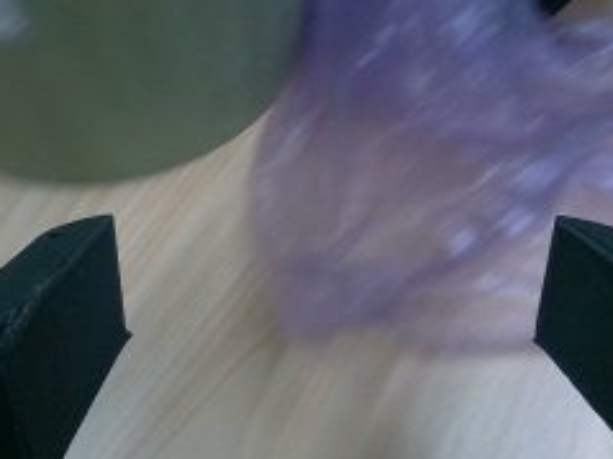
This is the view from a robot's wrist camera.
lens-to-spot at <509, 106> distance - 206 mm
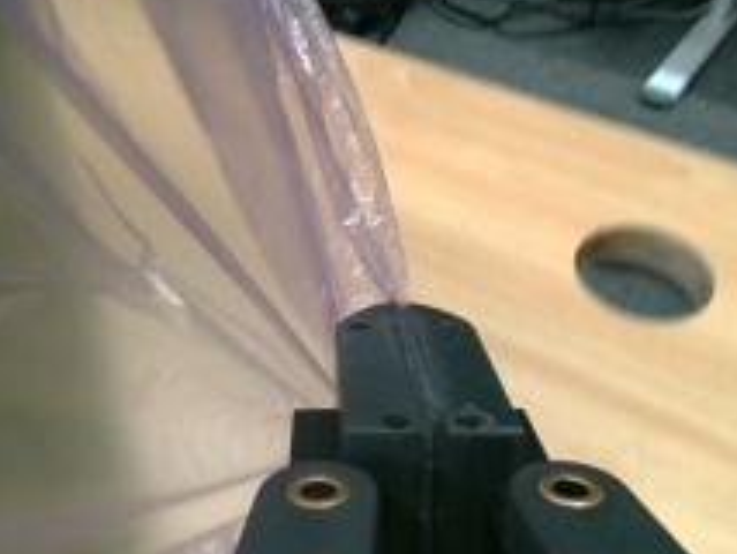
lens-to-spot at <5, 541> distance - 207 mm
